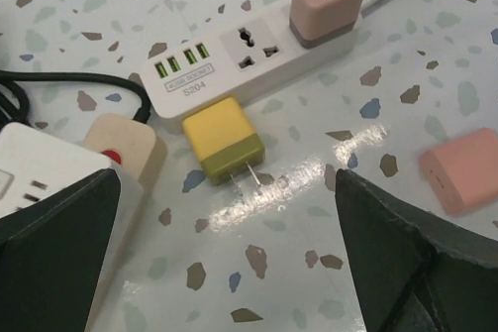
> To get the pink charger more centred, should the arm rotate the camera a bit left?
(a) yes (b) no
(b)
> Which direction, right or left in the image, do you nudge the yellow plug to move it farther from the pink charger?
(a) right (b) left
(b)
